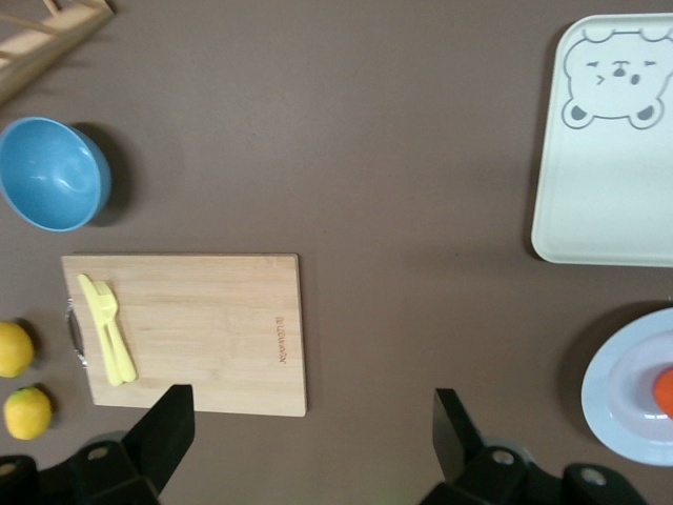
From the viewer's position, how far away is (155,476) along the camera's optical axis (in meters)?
0.120

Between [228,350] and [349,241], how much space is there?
0.753 feet

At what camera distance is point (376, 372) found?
56.4cm

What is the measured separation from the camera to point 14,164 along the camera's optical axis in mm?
494

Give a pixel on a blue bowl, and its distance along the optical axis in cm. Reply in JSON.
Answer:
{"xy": [51, 174], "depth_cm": 51.9}

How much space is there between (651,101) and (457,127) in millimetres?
205

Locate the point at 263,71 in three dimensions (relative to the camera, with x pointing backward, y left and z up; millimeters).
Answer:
(-475, 89, 218)

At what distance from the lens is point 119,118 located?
0.508 m

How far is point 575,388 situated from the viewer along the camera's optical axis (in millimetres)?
541

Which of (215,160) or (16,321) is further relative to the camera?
(16,321)

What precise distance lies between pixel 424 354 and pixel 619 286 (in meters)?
0.255

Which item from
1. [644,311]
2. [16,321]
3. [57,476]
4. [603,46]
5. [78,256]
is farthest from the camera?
[16,321]

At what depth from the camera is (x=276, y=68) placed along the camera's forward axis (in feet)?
1.551

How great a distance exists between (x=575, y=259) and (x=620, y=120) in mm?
162

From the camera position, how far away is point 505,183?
480 mm

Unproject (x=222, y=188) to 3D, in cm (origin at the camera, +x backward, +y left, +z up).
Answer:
(-51.8, 14.9, 8.7)

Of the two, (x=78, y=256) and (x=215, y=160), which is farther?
(x=78, y=256)

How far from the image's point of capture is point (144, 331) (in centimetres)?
57.3
